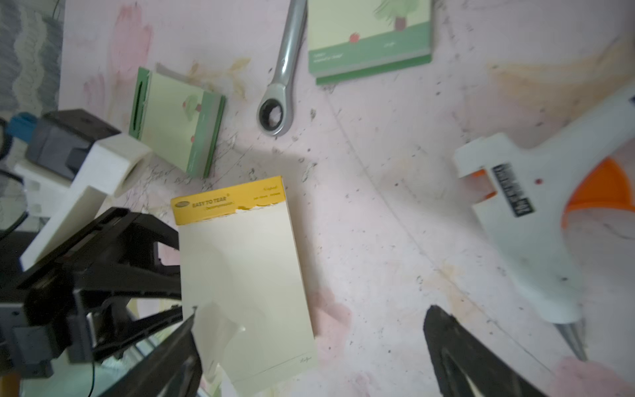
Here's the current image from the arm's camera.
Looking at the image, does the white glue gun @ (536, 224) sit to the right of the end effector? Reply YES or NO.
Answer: YES.
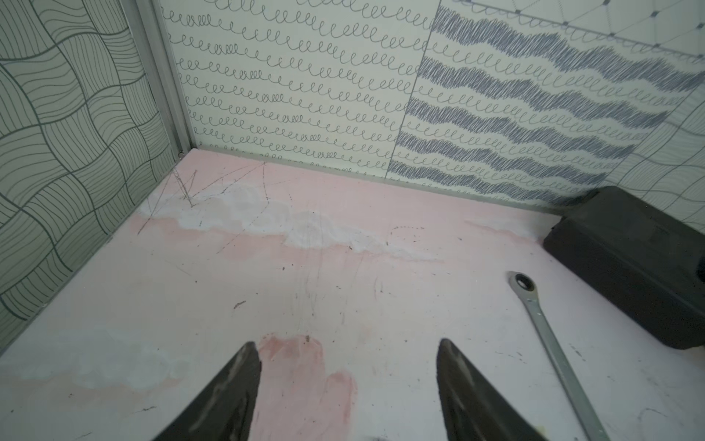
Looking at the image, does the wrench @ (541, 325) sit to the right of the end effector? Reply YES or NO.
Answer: YES.
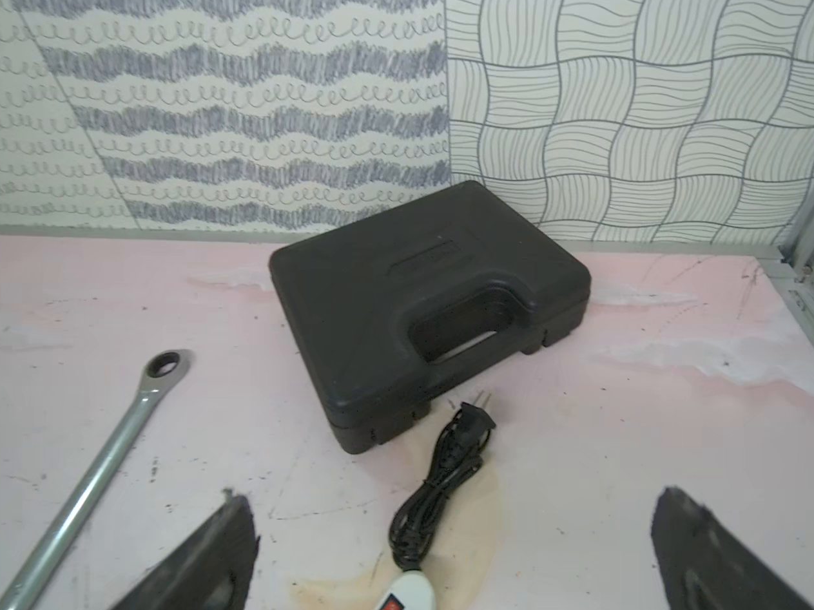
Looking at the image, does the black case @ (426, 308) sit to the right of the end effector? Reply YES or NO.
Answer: NO.
